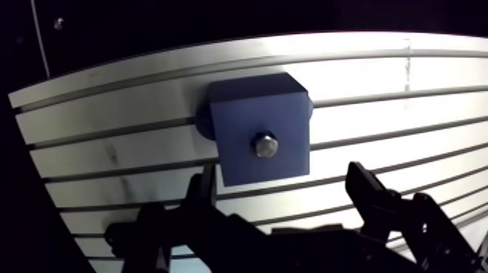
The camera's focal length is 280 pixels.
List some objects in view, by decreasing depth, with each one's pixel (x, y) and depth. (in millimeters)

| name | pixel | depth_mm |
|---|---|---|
| metal bolt | [58, 25] | 231 |
| metal bolt | [266, 145] | 211 |
| blue plastic block | [241, 109] | 205 |

